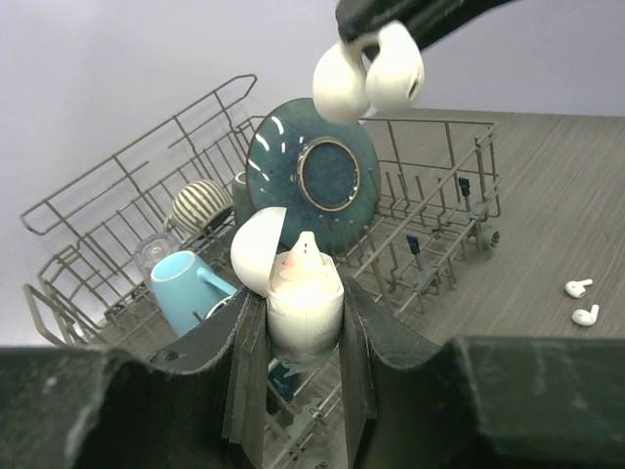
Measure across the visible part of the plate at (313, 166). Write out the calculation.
True size ≈ 19.2 cm
Edges: (250, 147), (374, 213)
Apparent size = √((374 − 250)² + (213 − 147)²) = 140 px
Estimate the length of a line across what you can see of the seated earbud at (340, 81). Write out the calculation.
True size ≈ 1.9 cm
Edges: (340, 42), (340, 122)
Apparent size = 122 − 42 = 80 px
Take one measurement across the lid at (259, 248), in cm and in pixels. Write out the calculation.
True size ≈ 1.4 cm
Edges: (233, 242), (276, 252)
Apparent size = √((276 − 233)² + (252 − 242)²) = 44 px
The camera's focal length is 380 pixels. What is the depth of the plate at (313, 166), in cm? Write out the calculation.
Depth = focal length × true size ÷ apparent size = 380 × 19.2 ÷ 140 = 52.1 cm
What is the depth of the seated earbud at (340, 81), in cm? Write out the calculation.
Depth = focal length × true size ÷ apparent size = 380 × 1.9 ÷ 80 = 9.0 cm
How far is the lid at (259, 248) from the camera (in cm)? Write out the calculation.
Depth = focal length × true size ÷ apparent size = 380 × 1.4 ÷ 44 = 12.1 cm
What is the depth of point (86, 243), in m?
0.604
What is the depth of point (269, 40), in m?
0.736
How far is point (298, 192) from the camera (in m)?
0.470
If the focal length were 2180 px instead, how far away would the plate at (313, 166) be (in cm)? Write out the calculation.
Depth = focal length × true size ÷ apparent size = 2180 × 19.2 ÷ 140 = 299.0 cm
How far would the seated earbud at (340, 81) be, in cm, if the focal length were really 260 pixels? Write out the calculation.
Depth = focal length × true size ÷ apparent size = 260 × 1.9 ÷ 80 = 6.2 cm
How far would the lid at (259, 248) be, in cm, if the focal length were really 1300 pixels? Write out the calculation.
Depth = focal length × true size ÷ apparent size = 1300 × 1.4 ÷ 44 = 41.4 cm
